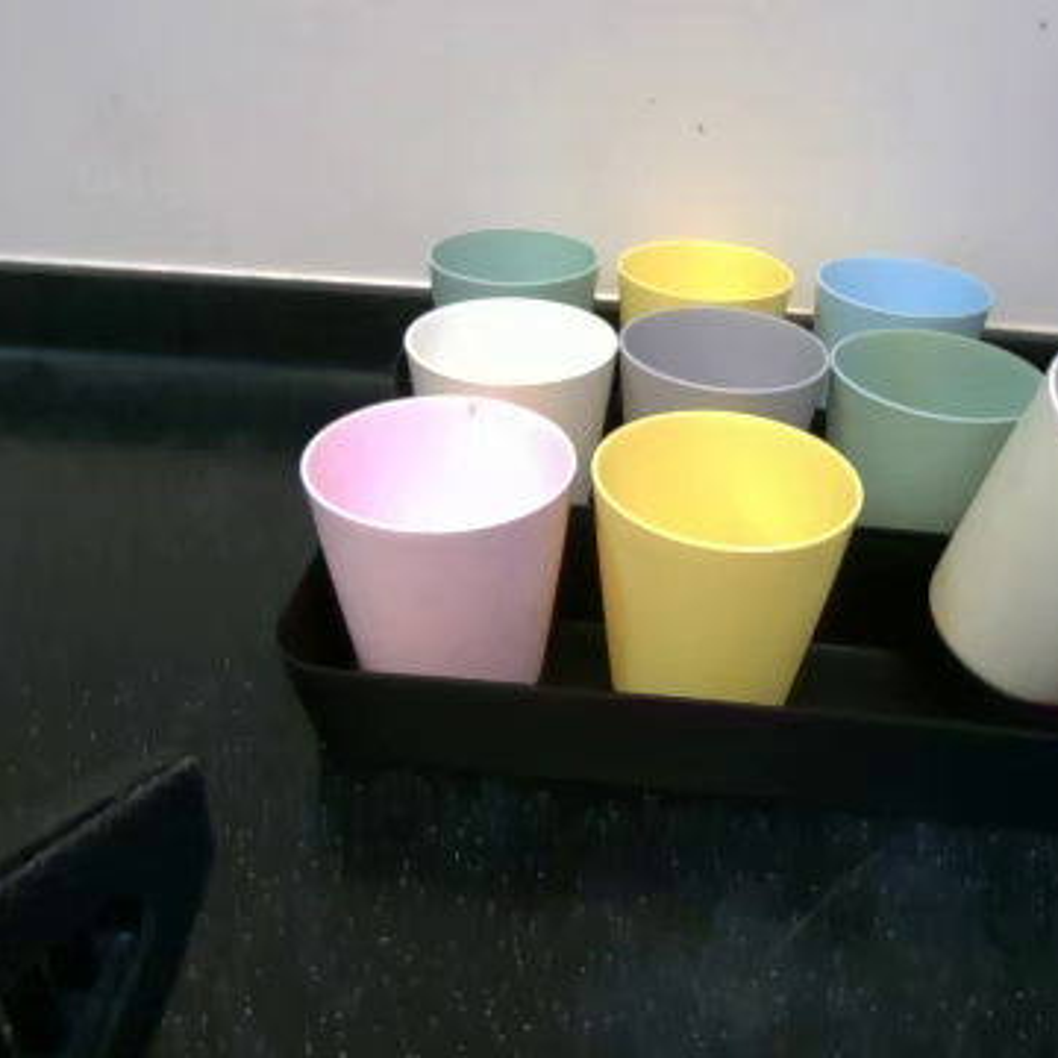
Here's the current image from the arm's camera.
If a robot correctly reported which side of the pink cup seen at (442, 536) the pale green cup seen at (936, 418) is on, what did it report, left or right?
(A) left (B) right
(B)
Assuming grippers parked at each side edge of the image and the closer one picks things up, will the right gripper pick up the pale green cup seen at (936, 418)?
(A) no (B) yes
(B)
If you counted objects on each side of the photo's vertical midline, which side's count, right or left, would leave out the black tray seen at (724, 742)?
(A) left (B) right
(A)
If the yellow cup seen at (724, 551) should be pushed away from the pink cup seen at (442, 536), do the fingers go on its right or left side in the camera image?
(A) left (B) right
(A)
